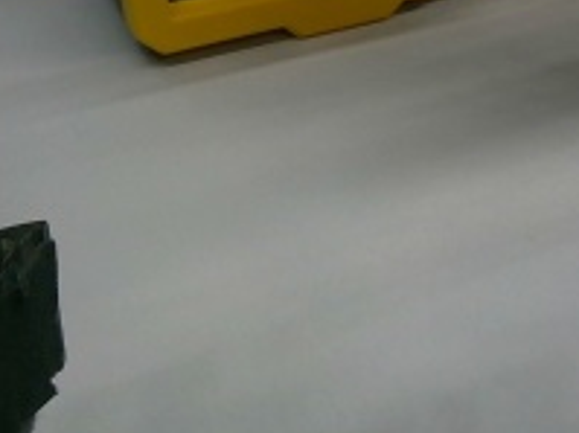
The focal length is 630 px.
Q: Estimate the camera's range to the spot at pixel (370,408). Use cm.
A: Depth: 17.1 centimetres.
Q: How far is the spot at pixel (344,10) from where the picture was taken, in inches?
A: Estimated at 12.0 inches.
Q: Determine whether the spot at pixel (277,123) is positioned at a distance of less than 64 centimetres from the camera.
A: Yes
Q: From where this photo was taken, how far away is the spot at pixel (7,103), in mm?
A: 272 millimetres from the camera.
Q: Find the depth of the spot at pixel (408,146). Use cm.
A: Maybe 24.9 centimetres.
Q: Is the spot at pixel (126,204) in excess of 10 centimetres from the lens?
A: Yes
